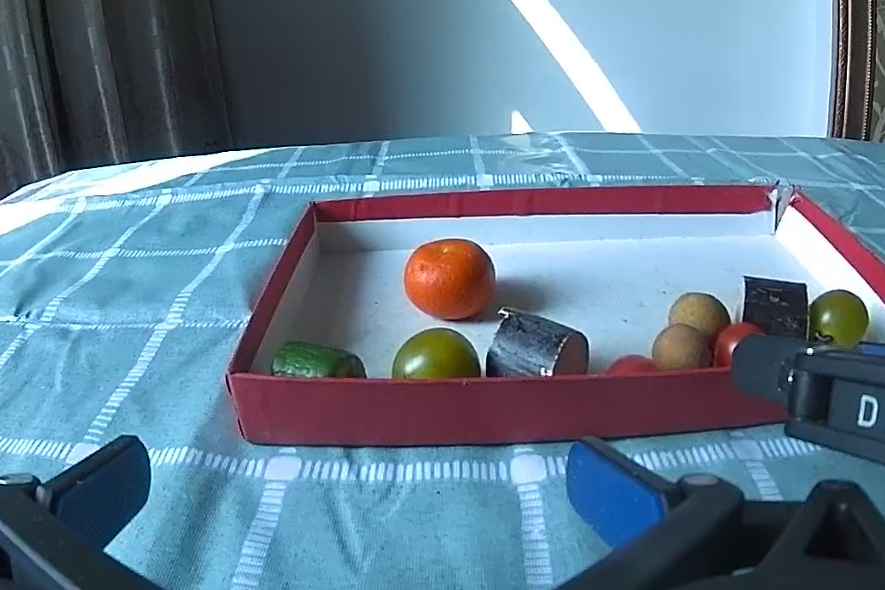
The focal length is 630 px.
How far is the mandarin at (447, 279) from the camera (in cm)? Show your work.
True size ≈ 4.5 cm
Edges: (403, 279), (495, 279)
Size in the image = 495 - 403 = 92 px
Depth = focal length · true size / size in the image = 630 · 4.5 / 92 = 30.8 cm
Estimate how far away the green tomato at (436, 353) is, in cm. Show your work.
True size ≈ 3.1 cm
Edges: (396, 353), (477, 353)
Size in the image = 477 - 396 = 81 px
Depth = focal length · true size / size in the image = 630 · 3.1 / 81 = 24.1 cm
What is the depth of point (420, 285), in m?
0.303
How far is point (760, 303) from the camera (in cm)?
24.3
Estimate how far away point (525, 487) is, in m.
0.210
